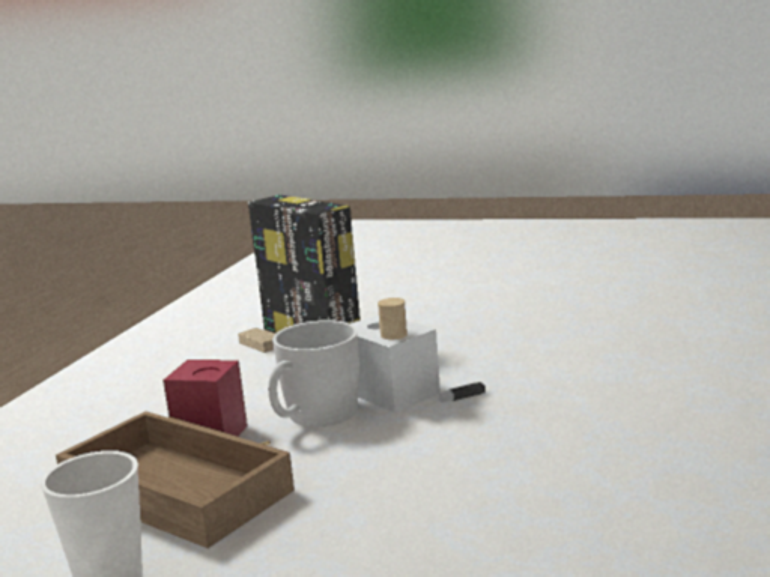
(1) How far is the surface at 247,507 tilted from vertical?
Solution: ~0 deg
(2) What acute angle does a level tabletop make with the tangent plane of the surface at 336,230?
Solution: ~90 deg
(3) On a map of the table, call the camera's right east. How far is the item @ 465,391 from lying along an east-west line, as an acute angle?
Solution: ~22 deg
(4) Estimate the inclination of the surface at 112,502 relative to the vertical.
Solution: ~6 deg
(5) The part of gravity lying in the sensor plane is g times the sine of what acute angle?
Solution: ~73 deg
